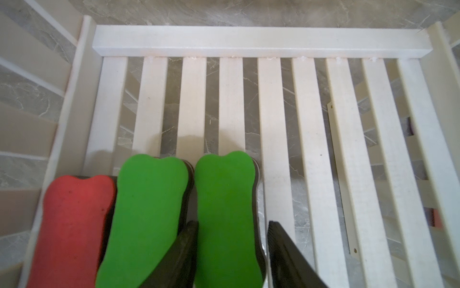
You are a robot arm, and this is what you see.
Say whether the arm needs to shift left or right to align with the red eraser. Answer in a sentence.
With respect to the fingers, the red eraser is located on the left.

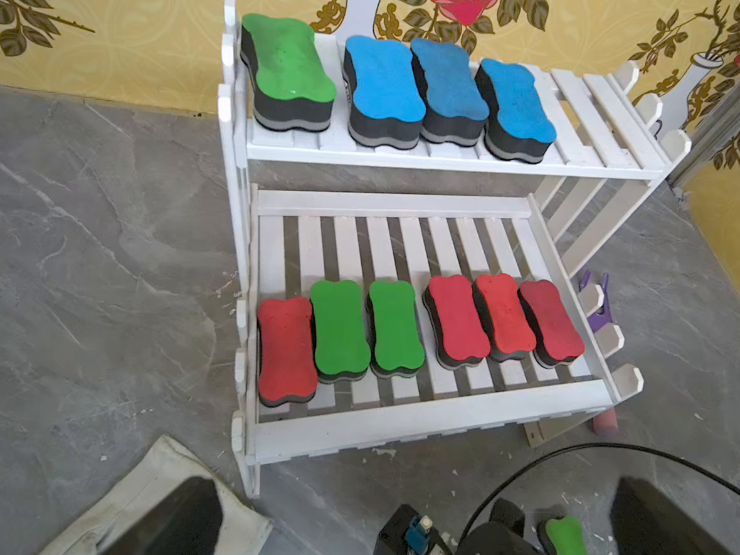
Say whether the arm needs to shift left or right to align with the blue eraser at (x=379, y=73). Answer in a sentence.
With respect to the fingers, the blue eraser at (x=379, y=73) is located on the left.

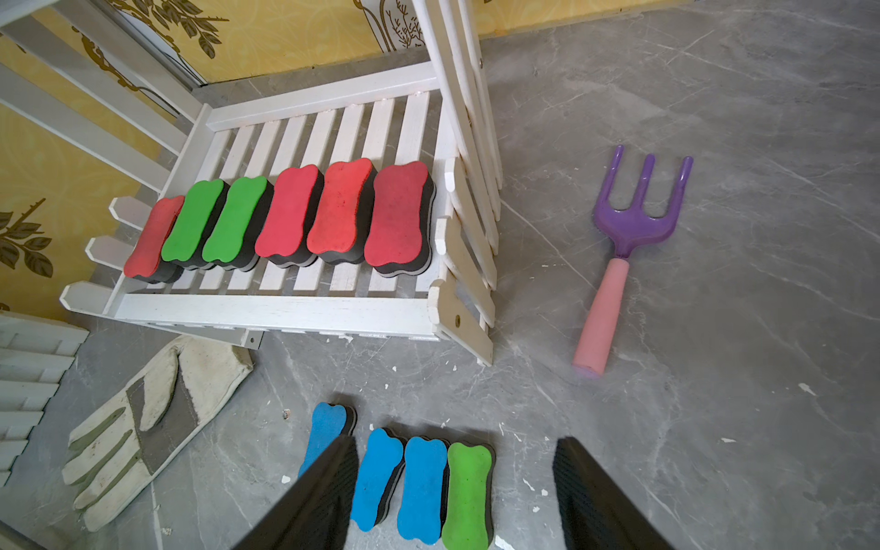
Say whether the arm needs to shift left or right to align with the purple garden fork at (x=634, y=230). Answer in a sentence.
With respect to the fingers, the purple garden fork is located on the right.

